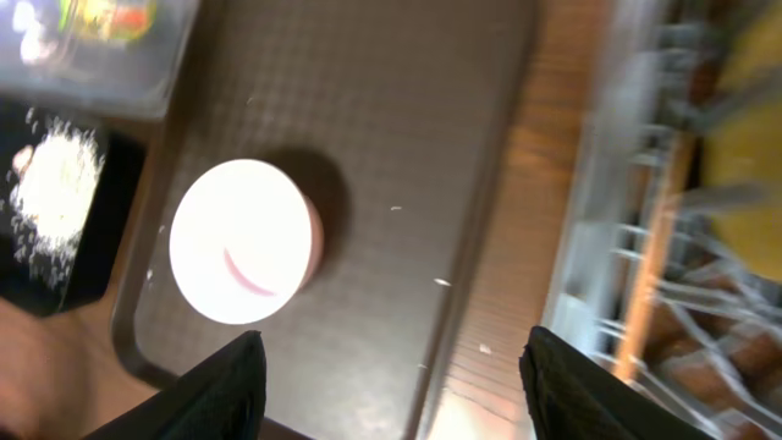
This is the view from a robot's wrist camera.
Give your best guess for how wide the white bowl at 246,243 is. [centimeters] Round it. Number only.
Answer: 12
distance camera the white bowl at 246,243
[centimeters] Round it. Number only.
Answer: 34
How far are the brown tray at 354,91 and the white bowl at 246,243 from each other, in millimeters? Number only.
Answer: 158
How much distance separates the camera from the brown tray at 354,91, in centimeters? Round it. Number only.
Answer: 33
